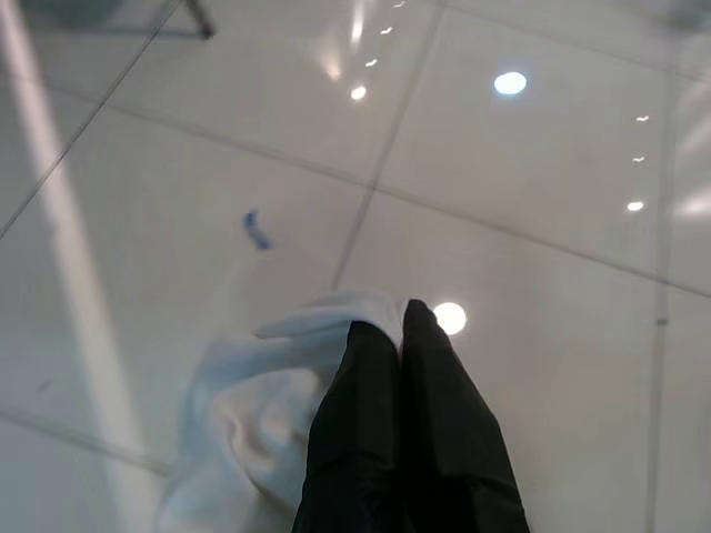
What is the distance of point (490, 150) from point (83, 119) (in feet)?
2.817

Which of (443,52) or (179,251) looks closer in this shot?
(179,251)

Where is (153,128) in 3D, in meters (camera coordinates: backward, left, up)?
(-0.945, 0.428, 0.287)

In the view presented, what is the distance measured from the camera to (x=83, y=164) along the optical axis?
895mm

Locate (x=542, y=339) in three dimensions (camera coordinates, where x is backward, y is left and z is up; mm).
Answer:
(-826, -340, -137)

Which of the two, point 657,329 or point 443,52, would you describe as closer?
point 657,329

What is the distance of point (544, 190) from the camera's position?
0.937 metres

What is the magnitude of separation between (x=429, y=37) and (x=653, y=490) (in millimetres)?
1064

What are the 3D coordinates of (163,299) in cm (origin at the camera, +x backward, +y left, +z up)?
(-81.7, 35.1, -6.3)

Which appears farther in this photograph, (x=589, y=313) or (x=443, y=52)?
(x=443, y=52)

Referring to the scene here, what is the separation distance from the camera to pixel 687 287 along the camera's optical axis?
88.1cm

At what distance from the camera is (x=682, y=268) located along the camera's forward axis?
2.933ft

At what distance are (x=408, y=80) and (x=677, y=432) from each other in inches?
35.14

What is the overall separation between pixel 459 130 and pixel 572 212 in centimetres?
29.5

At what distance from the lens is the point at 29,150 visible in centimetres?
89.4

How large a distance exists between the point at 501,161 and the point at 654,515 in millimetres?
702

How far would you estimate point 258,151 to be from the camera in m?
0.952

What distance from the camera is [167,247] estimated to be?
2.792 ft

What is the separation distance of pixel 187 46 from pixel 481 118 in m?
0.702

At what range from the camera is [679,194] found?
961 mm

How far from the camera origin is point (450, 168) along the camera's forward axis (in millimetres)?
943
